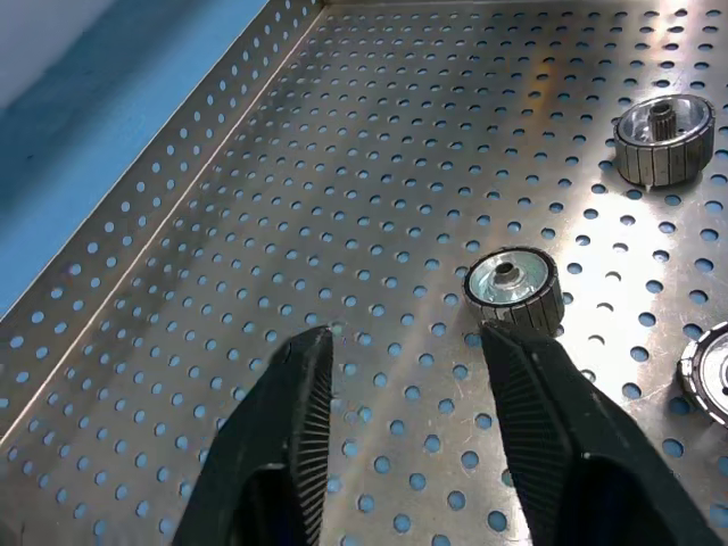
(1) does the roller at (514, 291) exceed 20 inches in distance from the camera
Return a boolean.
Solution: false
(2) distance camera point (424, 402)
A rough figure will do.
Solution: 8 inches
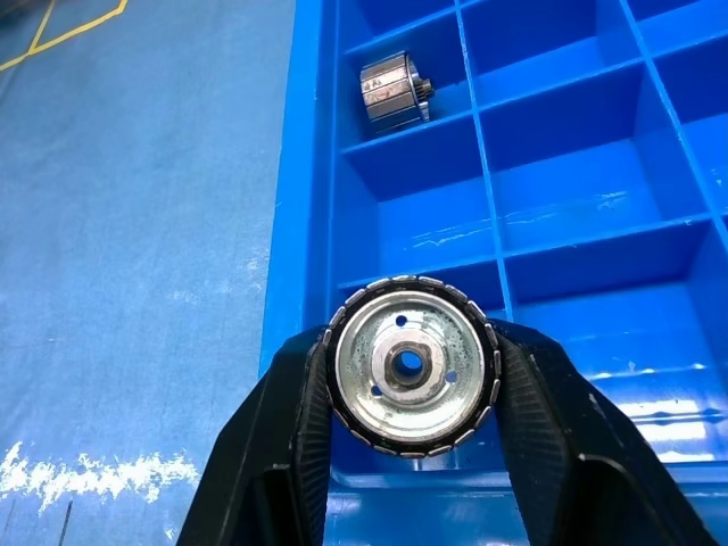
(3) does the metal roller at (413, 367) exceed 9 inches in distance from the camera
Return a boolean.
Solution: false
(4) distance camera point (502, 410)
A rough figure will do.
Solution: 4 inches
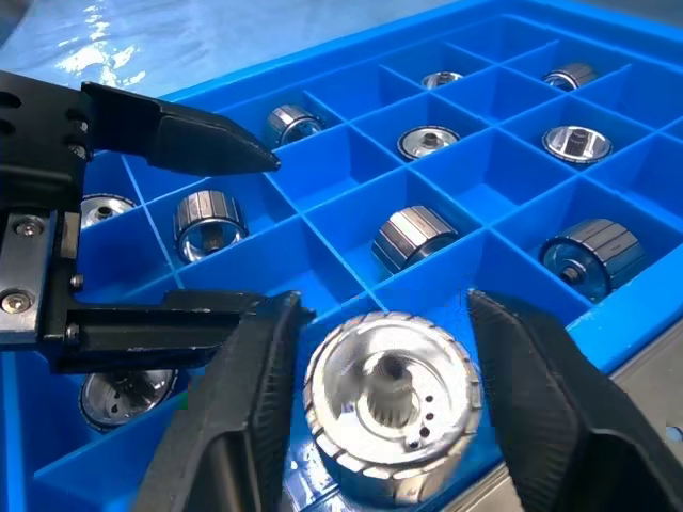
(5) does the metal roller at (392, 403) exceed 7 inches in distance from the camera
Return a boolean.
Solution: false
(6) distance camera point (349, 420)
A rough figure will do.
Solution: 4 inches
